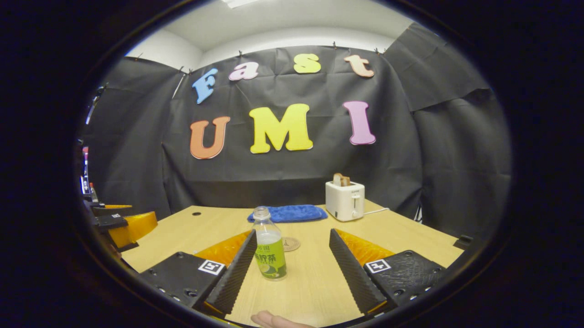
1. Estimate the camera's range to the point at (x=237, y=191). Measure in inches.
I'd say 31.4 in.
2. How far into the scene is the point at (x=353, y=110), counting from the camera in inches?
Close to 29.4 in.
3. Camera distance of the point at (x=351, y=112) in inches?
Somewhere near 29.5 in.
